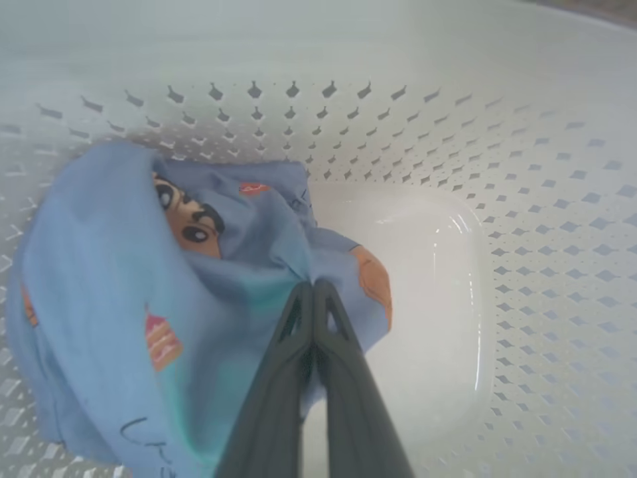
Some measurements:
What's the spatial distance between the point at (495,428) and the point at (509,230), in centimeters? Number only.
12.3

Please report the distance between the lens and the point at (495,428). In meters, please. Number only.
0.192

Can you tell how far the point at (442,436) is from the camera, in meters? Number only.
0.206

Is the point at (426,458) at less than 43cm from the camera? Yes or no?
yes

